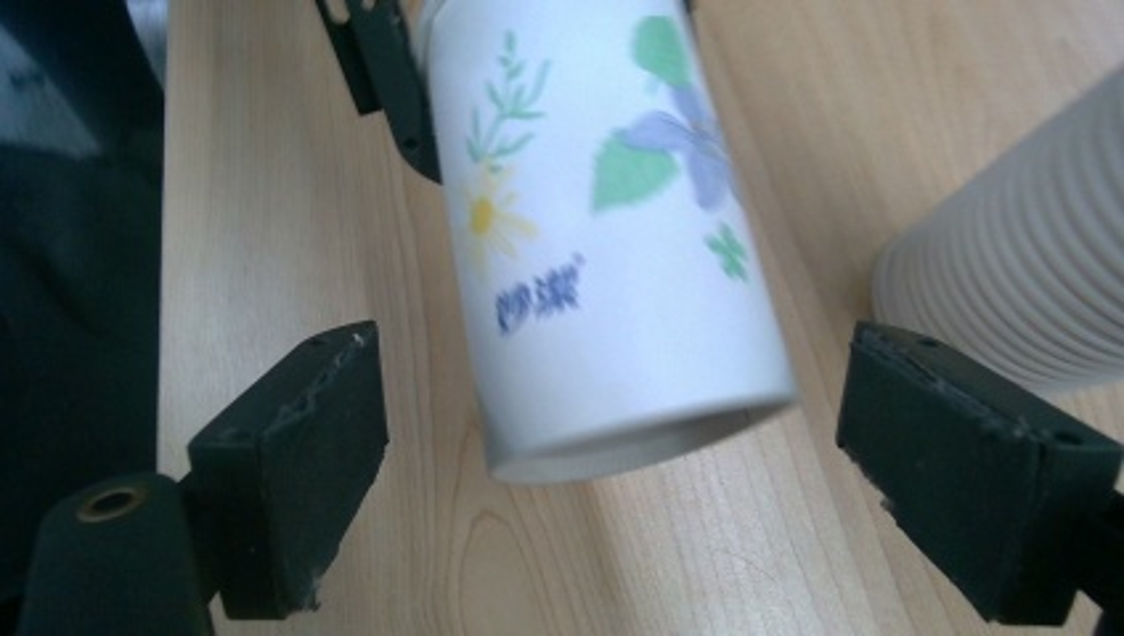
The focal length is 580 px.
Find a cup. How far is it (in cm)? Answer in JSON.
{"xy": [611, 239], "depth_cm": 8.6}
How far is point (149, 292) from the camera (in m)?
0.247
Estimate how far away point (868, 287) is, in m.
0.213
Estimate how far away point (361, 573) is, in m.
0.174
